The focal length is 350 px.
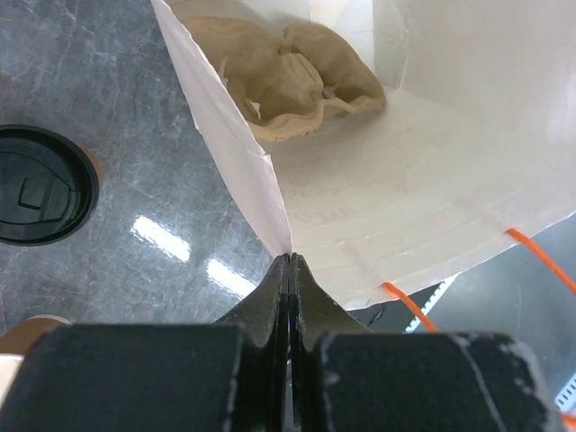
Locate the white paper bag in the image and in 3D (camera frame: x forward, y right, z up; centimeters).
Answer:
(387, 207), at (23.5, 6.3, 0.7)

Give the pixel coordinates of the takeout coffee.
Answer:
(36, 196)

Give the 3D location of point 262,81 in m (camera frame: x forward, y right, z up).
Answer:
(0.298, -0.026, 0.115)

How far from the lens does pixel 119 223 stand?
1.184ft

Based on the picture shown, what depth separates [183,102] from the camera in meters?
0.350

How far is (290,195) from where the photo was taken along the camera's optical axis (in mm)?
277

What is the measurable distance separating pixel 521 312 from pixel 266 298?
58.2 cm

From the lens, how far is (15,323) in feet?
1.168

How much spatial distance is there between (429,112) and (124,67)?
284 millimetres

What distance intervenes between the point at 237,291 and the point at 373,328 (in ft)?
0.624

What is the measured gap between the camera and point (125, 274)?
37.3 cm

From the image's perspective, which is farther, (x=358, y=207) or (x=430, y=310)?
(x=430, y=310)

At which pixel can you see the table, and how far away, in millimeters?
[162,108], 348 millimeters

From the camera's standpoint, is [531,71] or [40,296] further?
[40,296]

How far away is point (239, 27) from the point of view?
0.977 ft

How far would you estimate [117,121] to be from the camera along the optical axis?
1.115ft

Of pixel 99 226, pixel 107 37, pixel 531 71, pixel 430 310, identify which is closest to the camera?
pixel 531 71

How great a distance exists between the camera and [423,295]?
0.479 meters

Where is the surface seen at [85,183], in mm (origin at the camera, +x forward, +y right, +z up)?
(259, -153, 25)

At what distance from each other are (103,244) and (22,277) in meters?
0.082

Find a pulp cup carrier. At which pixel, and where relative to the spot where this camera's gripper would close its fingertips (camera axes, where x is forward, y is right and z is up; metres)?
(288, 76), offset (0.139, -0.002, 0.133)
